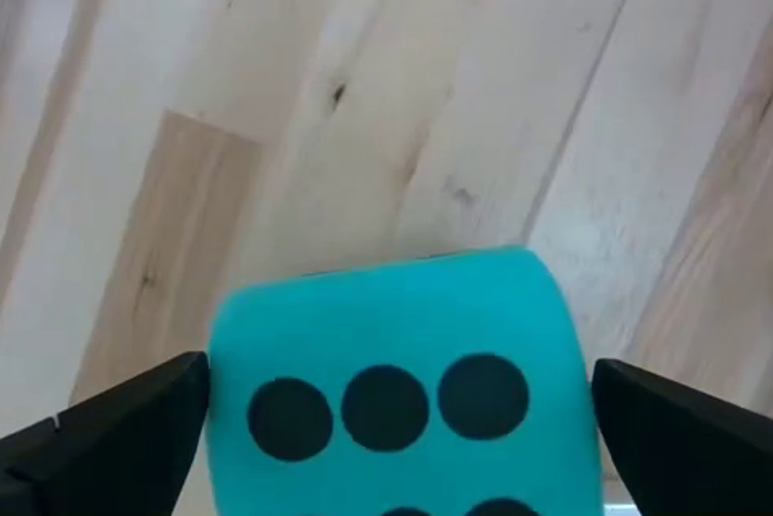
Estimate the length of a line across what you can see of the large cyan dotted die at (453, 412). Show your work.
Physical size: about 7.5 cm
Edges: (208, 419), (590, 409)
Apparent size = sqrt((590 - 208)^2 + (419 - 409)^2) = 382 px
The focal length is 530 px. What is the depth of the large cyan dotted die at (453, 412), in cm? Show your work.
Distance from the camera = focal length * physical size / apparent size = 530 * 7.5 / 382 = 10.4 cm
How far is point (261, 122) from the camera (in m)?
0.180
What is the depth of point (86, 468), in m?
0.066
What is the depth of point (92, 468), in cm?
6.8
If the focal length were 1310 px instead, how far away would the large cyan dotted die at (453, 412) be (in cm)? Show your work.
Distance from the camera = focal length * physical size / apparent size = 1310 * 7.5 / 382 = 25.7 cm
